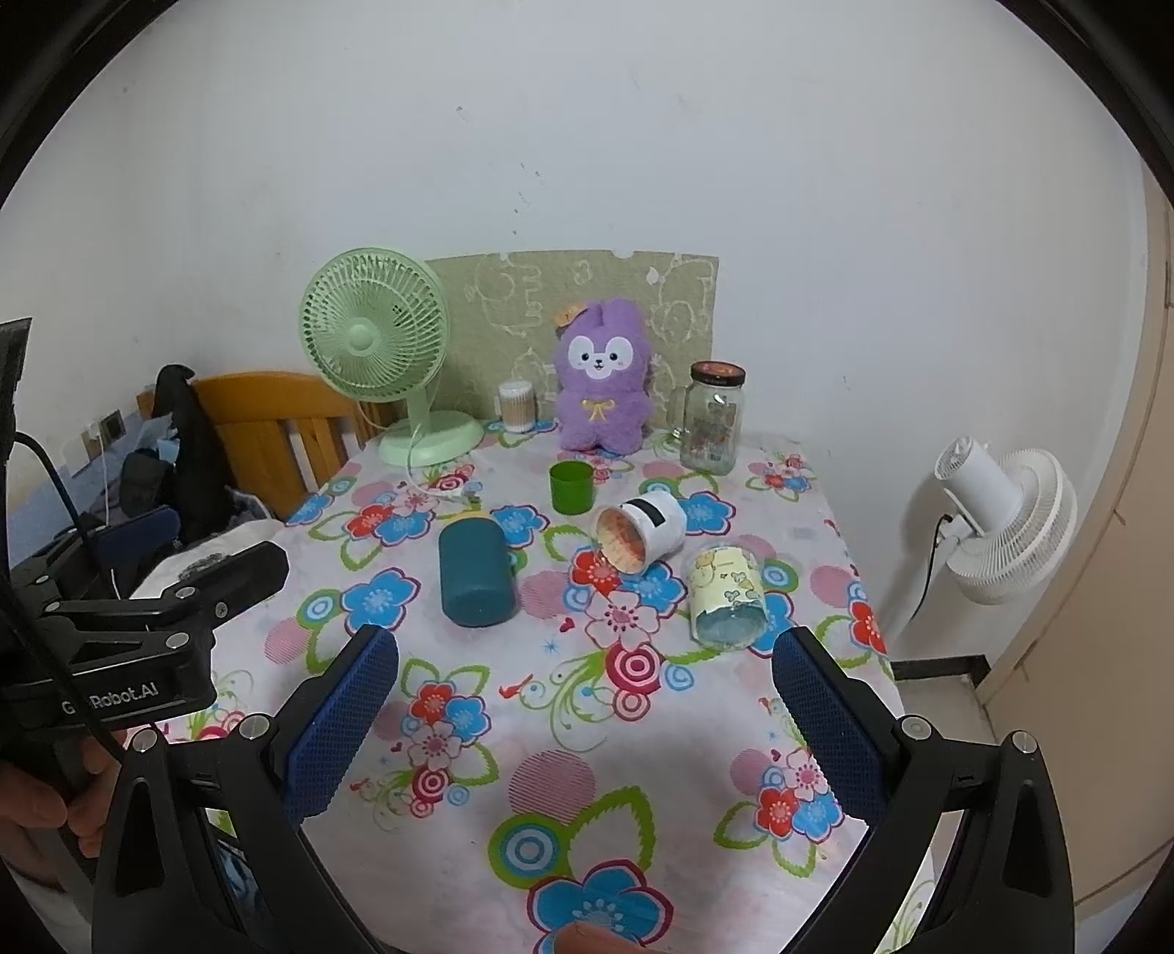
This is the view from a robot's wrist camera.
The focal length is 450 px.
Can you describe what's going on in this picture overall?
A table with a colorful floral tablecloth stands against a plain white wall, holding a few cups, a glass jar, a purple plush toy and other small items. Black gripper jaws with blue pads reach in from the bottom, and a second gripper is held by a hand on the left. A wooden chair sits to the left of the table.
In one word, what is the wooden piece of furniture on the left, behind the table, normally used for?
Sitting
Determine whether the dark teal cup at (475,563) is wider than 10 cm. (Y/N)
N
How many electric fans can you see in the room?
There are two electric fans.
